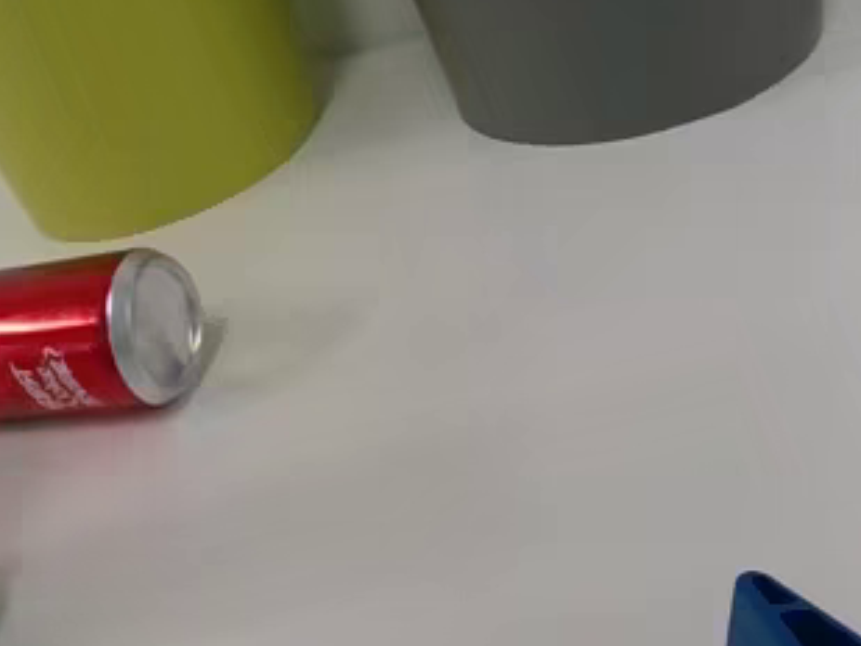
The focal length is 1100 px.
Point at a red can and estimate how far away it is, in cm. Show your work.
Location: (137, 327)
Edge pixels: (35, 265), (48, 412)
Size in pixels = √((48 - 35)² + (412 - 265)²) = 148 px
Actual size ≈ 4.9 cm
Distance from the camera = focal length · actual size / size in pixels = 1100 · 4.9 / 148 = 36.4 cm
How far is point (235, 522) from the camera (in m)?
0.307
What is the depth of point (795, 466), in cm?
25.8
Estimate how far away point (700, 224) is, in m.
0.357
